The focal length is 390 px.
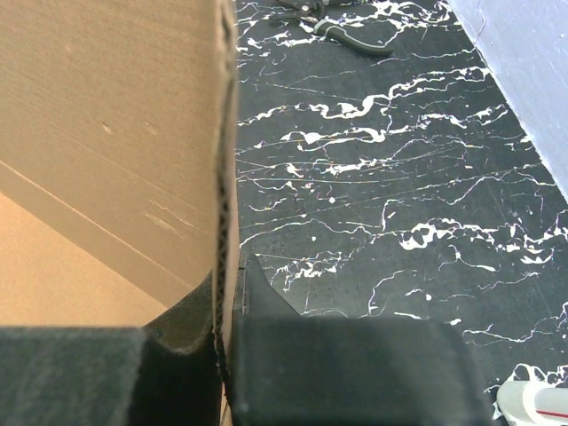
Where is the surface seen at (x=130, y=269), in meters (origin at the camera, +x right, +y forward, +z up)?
(-0.108, 0.263, -0.040)

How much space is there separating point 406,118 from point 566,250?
22.0 cm

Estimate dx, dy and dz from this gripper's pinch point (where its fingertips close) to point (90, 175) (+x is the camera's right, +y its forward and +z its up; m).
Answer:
(-0.078, 0.037, 0.038)

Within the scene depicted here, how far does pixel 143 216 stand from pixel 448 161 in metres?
0.376

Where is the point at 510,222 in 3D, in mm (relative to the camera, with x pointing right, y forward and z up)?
(244, 431, -10)

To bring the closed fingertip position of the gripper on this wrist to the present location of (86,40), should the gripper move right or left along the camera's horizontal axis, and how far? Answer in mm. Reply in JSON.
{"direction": "left", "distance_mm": 41}

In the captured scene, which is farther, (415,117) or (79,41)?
(415,117)

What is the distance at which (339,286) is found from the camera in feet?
1.263

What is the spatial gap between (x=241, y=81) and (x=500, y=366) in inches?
16.14

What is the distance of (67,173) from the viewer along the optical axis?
0.201 meters

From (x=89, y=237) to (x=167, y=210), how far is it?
0.133m

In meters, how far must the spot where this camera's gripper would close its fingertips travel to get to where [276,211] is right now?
0.261

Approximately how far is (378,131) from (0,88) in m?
0.379

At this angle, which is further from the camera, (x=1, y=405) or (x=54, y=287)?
(x=54, y=287)

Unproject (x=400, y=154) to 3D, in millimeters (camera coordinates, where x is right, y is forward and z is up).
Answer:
(132, 450, 66)

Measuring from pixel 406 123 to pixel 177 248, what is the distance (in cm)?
36.2

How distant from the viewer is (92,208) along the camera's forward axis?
21.8 cm

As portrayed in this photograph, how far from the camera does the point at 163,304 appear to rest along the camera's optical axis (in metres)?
0.279

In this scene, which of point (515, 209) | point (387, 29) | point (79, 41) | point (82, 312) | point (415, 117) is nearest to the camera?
point (79, 41)

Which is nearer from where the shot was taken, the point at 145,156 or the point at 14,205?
the point at 145,156

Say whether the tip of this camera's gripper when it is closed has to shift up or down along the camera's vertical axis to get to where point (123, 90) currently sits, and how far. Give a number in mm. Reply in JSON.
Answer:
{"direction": "up", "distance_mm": 58}

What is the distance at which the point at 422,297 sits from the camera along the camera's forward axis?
38.9 centimetres

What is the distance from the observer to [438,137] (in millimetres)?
465

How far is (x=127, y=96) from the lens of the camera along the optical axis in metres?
0.120

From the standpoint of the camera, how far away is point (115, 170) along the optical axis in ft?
0.541

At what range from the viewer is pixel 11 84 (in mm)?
162

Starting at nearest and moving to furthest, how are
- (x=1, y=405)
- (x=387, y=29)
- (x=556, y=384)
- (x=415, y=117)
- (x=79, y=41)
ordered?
(x=1, y=405), (x=79, y=41), (x=556, y=384), (x=415, y=117), (x=387, y=29)
